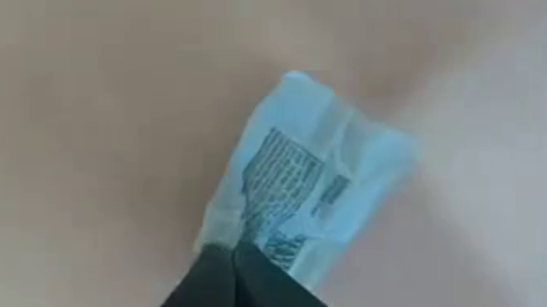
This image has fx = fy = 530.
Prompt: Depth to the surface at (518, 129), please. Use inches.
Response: 4.9 in

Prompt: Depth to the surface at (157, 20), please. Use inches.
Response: 4.0 in

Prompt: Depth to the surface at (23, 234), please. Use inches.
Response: 4.3 in

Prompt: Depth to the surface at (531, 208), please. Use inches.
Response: 5.1 in

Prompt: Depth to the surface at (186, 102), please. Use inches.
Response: 4.3 in

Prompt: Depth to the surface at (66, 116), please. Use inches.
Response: 4.1 in

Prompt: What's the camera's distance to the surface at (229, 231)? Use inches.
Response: 4.4 in

